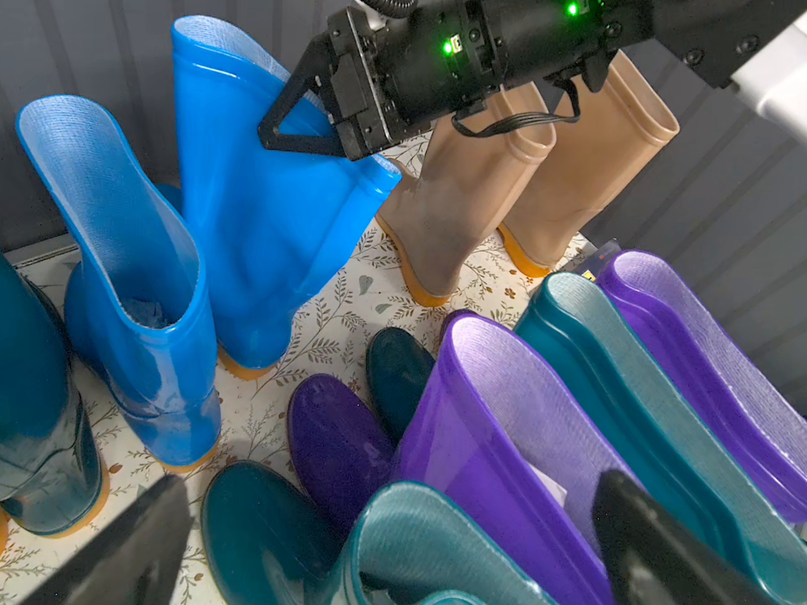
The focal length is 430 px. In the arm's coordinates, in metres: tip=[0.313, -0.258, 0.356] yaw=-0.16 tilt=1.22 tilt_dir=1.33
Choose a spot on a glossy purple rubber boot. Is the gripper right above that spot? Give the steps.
Glossy purple rubber boot: at (775, 445)
Going straight down, the gripper lands at: (342, 554)
Error right in the image ≈ 0.215 m
Error up in the image ≈ 0.049 m
Image right, in the arm's axes = (cos(yaw), sin(yaw)) = (cos(-0.16), sin(-0.16)) = (0.987, -0.159)
Image up, in the arm's axes = (-sin(yaw), cos(yaw)) = (0.159, 0.987)
Move = error right × image right + error up × image up = 0.215 × (0.987, -0.159) + 0.049 × (0.159, 0.987) = (0.220, 0.014) m
Goal = tip + move = (0.313, -0.258) + (0.220, 0.014) = (0.533, -0.244) m
Length of the move = √(0.220² + 0.014²) = 0.220 m
Lined up (within 0.02 m)? 0.220 ≥ 0.02, so no
